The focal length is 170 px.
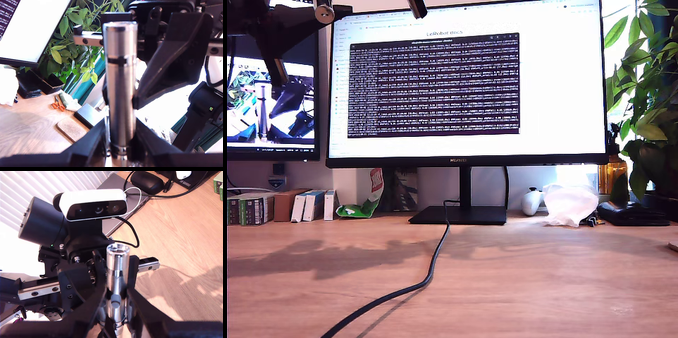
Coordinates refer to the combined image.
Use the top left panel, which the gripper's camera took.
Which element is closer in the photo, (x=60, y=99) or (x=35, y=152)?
(x=35, y=152)

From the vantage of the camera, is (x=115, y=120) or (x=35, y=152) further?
(x=35, y=152)

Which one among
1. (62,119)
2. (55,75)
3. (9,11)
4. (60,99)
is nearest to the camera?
(9,11)

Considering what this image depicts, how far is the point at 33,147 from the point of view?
42.9 cm

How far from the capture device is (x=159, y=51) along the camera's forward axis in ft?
0.397

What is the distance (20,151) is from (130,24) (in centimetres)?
42.5

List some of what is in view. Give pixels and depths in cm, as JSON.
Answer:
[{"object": "metallic laser pointer", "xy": [121, 74], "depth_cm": 8.7}]

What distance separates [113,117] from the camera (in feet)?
0.326

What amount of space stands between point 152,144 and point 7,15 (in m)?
0.416

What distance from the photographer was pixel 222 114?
38.2 cm

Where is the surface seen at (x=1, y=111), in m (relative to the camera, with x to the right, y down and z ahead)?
(-0.294, 0.076, 0.457)

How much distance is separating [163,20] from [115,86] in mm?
104

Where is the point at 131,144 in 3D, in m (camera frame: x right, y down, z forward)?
(0.012, 0.038, 0.104)

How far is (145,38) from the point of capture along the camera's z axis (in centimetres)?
15.6

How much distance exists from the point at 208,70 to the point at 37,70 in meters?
0.602

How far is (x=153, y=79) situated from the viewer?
10.5 cm

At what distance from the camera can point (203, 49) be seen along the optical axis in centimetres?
13.2

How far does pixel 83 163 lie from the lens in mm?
70
